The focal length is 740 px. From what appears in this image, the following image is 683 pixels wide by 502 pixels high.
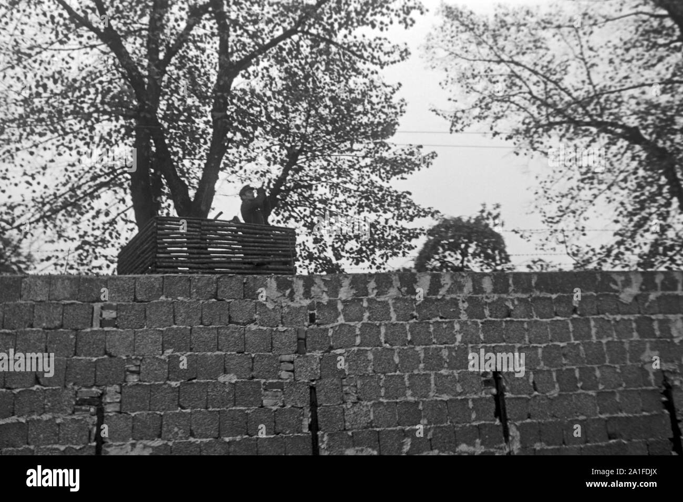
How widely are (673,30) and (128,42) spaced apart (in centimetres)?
889

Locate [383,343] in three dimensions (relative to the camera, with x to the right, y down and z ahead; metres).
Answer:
(0.42, 0.92, 7.39)

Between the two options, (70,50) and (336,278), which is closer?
(336,278)

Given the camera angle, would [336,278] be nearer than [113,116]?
Yes

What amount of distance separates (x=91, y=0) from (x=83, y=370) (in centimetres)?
684

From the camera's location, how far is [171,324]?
6949 millimetres

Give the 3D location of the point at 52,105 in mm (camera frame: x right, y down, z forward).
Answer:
(-4274, -2159, 10984)

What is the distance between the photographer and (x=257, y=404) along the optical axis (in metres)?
6.96

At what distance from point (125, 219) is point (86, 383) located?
16.3ft

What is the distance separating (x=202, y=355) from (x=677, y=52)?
976 cm

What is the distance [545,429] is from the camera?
7598 mm

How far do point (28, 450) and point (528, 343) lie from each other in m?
4.92

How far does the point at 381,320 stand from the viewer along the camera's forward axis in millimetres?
7453

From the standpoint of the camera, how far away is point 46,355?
21.7 feet

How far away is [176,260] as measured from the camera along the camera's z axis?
7473mm

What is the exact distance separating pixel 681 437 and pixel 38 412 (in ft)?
21.4

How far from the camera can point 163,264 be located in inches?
291

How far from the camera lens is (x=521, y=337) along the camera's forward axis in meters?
7.76

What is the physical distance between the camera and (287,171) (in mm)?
11742

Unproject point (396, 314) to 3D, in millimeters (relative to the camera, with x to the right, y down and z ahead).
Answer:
(555, 640, 7496)

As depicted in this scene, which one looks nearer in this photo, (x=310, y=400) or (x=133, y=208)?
(x=310, y=400)
